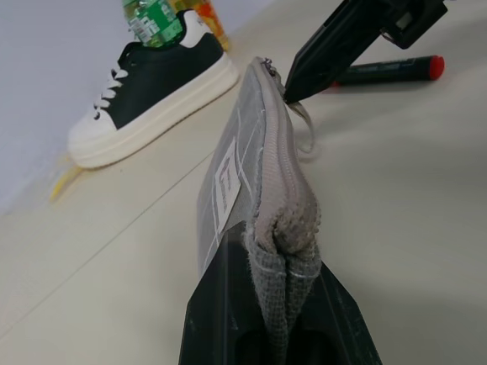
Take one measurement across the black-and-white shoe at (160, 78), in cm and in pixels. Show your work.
True span ~ 24.1 cm
Edge pixels: (68, 140), (216, 41)
Span in the image = sqrt((216 - 68)**2 + (140 - 41)**2) = 178 px
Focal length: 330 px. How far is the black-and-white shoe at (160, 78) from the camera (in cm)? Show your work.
Distance = focal length * true span / span in the image = 330 * 24.1 / 178 = 44.7 cm
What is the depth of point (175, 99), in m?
0.436
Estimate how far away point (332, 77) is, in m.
0.218
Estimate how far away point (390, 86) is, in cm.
28.2
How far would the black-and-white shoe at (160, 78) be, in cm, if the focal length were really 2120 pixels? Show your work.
Distance = focal length * true span / span in the image = 2120 * 24.1 / 178 = 287.0 cm
